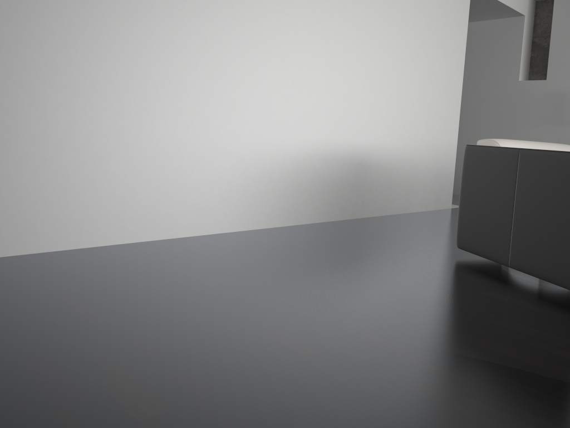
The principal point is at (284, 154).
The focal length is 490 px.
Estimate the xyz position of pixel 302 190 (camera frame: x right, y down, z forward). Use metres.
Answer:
(0.13, 0.25, 3.50)

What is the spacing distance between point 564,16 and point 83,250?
18.5 feet

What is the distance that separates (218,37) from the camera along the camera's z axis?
9.52 feet

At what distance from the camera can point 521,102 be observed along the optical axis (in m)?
5.91

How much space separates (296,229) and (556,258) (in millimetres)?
1589

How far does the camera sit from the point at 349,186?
3.86 meters

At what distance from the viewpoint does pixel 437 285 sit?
2.27 meters

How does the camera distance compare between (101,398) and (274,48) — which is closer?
(101,398)

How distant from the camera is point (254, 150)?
3166 mm

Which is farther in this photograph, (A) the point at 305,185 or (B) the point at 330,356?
(A) the point at 305,185

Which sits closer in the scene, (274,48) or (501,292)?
(501,292)

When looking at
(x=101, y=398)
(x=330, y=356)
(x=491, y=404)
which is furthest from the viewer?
(x=330, y=356)

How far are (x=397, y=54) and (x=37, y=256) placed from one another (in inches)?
123

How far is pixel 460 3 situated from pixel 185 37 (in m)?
3.19

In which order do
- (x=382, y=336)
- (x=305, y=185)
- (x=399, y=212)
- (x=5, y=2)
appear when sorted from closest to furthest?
(x=382, y=336) → (x=5, y=2) → (x=305, y=185) → (x=399, y=212)

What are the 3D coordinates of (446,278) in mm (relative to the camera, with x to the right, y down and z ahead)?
(784, 601, 2383)

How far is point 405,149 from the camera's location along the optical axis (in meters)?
4.37

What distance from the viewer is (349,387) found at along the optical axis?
128 centimetres

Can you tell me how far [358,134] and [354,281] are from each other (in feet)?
6.04

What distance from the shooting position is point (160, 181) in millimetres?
2719

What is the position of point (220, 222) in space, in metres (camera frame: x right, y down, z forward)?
(-0.40, 0.41, 3.02)

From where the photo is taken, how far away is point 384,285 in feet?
7.24

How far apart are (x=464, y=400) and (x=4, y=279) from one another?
5.55 feet
